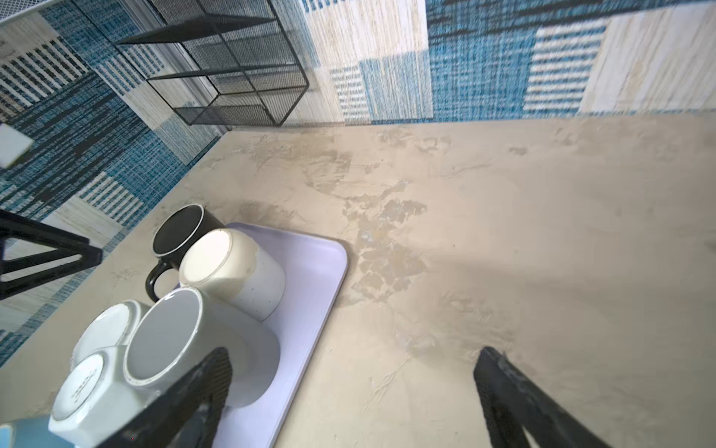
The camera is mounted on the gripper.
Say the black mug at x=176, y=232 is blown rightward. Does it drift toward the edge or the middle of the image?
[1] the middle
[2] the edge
1
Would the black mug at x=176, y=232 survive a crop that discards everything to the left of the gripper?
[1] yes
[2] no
2
